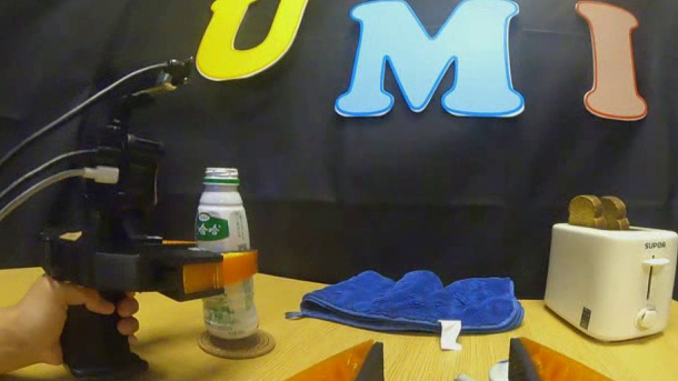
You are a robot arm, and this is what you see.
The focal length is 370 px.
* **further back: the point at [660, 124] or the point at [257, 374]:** the point at [660, 124]
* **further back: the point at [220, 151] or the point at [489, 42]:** the point at [220, 151]
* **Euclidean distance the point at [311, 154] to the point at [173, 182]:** 367 mm
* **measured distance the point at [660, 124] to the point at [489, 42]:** 415 mm
